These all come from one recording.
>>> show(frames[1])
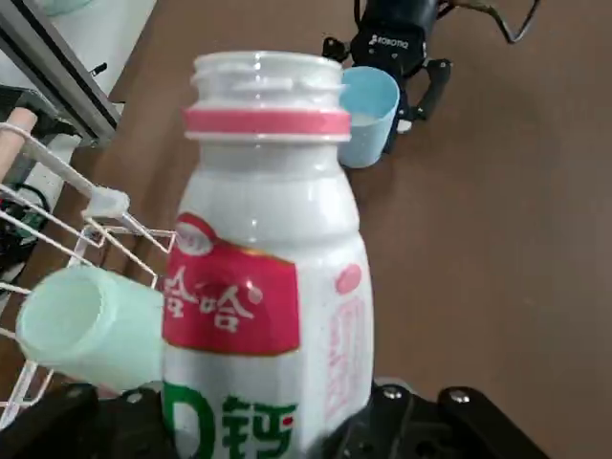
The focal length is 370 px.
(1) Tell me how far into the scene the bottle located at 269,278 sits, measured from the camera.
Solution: Somewhere near 79 millimetres.
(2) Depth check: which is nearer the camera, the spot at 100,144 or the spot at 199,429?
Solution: The spot at 199,429 is in front.
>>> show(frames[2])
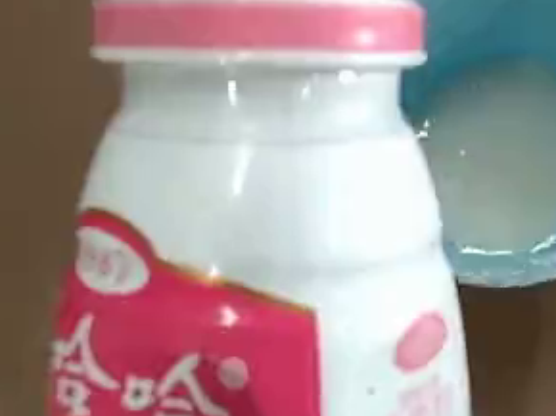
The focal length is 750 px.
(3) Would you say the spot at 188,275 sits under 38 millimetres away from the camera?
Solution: nope
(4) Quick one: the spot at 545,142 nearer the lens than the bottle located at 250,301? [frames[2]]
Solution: nope
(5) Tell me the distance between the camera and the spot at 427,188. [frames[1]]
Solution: Maybe 399 millimetres.
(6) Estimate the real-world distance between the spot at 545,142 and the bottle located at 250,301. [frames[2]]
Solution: Close to 149 millimetres.
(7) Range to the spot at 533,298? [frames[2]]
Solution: 231 millimetres, roughly.
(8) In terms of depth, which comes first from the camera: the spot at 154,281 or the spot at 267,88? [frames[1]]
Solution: It's the spot at 267,88.
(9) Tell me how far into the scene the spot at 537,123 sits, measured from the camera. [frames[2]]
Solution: About 203 millimetres from the camera.
